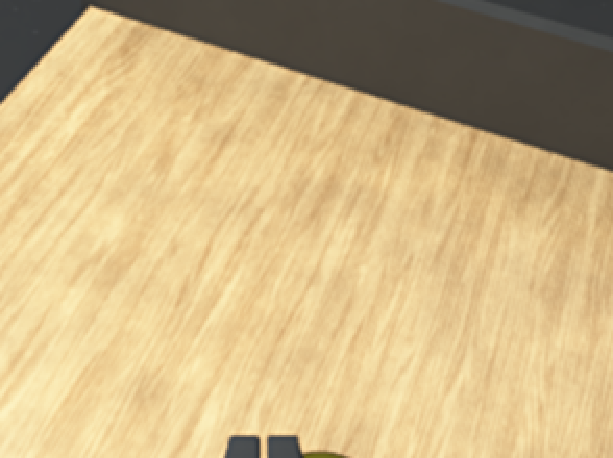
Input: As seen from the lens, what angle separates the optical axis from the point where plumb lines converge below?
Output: About 41 deg
